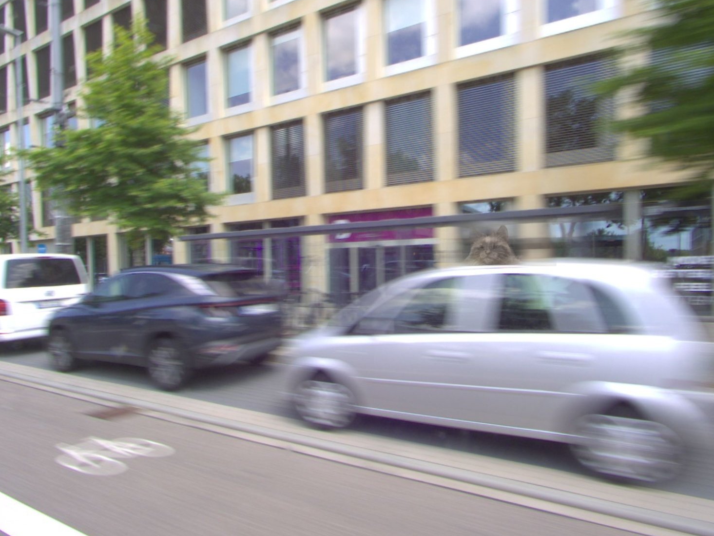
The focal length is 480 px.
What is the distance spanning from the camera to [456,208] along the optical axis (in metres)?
15.9

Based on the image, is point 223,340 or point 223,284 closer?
point 223,340

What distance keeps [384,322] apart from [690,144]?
5222mm

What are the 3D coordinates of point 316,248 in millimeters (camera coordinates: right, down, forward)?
(-1580, -744, 18666)

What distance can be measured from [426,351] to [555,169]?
11.7 metres

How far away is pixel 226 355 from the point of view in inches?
245

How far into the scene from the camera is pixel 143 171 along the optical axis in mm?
13213

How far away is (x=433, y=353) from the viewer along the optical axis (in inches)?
161

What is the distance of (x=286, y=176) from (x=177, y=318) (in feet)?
46.6

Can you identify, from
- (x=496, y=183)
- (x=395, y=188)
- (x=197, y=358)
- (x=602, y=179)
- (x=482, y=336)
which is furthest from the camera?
(x=395, y=188)

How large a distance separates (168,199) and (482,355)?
12167mm

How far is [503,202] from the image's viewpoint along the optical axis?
49.8 ft

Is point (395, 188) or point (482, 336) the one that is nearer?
point (482, 336)

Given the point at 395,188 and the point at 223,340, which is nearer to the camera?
the point at 223,340

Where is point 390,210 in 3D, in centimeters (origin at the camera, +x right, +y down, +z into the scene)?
(119, -198, 1723)

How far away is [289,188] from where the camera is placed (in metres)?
21.7

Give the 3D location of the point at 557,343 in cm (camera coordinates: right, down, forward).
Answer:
(153, 55, 363)

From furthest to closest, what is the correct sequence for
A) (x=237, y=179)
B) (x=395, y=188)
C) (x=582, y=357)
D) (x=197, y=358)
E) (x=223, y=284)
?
(x=237, y=179)
(x=395, y=188)
(x=223, y=284)
(x=197, y=358)
(x=582, y=357)

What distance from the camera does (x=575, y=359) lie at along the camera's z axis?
3.54 m

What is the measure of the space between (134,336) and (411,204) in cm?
1131

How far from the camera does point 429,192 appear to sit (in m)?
16.1

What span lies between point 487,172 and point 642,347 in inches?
500

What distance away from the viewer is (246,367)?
7.83 m
